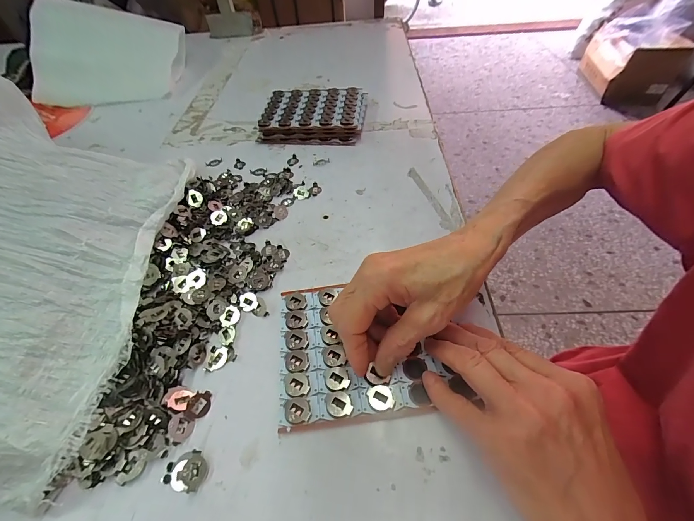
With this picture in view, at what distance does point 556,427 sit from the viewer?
0.535 feet

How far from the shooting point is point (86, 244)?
268 mm

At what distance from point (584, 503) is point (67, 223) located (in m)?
0.407

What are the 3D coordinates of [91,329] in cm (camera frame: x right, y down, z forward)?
(-20.1, 5.4, 24.4)

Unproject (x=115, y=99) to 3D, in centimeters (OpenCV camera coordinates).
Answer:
(-44.7, -31.1, 59.8)

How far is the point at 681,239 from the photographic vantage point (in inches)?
8.82

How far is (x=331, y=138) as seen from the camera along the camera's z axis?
43.9cm

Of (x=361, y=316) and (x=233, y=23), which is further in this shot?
(x=233, y=23)

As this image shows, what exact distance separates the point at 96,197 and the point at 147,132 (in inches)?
10.47

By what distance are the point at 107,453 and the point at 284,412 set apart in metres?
0.117

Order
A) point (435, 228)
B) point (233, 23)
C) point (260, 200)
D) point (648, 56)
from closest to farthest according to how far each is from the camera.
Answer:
point (435, 228) → point (260, 200) → point (233, 23) → point (648, 56)

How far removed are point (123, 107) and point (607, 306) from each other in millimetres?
1529

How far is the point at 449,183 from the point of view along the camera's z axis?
1.210ft

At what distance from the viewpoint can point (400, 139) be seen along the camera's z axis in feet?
1.444

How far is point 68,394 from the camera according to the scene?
21.3cm

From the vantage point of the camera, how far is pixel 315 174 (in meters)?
0.398

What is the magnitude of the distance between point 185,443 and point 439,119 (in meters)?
2.274

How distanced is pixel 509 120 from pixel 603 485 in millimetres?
2289

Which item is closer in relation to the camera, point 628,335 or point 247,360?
point 247,360

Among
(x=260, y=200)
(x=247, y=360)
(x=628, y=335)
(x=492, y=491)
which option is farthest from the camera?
(x=628, y=335)

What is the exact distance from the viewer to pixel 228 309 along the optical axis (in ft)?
0.892

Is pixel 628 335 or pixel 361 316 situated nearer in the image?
pixel 361 316

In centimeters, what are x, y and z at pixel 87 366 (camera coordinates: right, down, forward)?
(-19.1, 7.8, 22.7)
